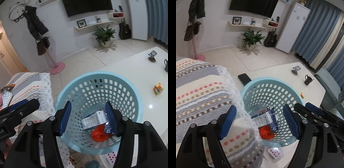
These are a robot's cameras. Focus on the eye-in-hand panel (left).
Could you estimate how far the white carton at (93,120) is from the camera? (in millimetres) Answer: Close to 307 millimetres.
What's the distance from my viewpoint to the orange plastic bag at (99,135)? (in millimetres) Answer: The depth is 277 millimetres.
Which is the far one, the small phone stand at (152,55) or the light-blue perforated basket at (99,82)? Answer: The small phone stand is deeper.
